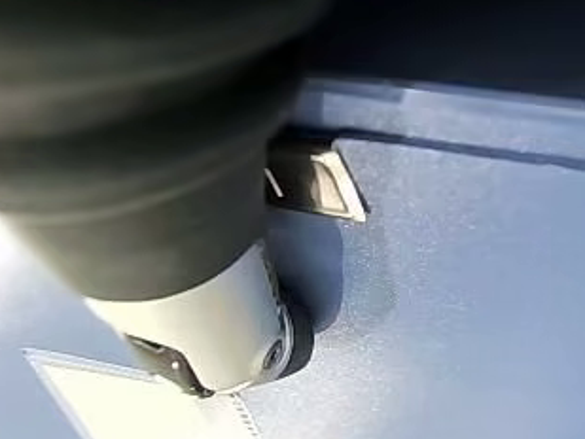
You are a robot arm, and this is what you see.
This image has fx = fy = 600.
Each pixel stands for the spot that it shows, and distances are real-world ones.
Question: How far apart, point to point, are point (445, 197) and point (300, 38)? Use a full sentence.
Answer: Between point (445, 197) and point (300, 38), the distance is 3 centimeters.

Question: Measure point (224, 123) to point (235, 180), straight line. Tell me briefly.
Answer: Straight-line distance, point (224, 123) to point (235, 180): 1 centimeter.

Question: From the camera, how far is point (300, 38)? Use a full sentence.
Answer: Seen from the camera, point (300, 38) lies at a depth of 8 centimeters.

Question: Distance of point (224, 123) from the lens? Use a full sentence.
Answer: The picture puts point (224, 123) at a depth of 7 centimeters.

Question: Are the camera and point (235, 180) more than 15 centimeters apart? (yes/no)
Answer: no

Question: depth from camera for point (525, 118)
Use a full sentence.
Answer: Relative to the camera, point (525, 118) sits at a depth of 7 centimeters.

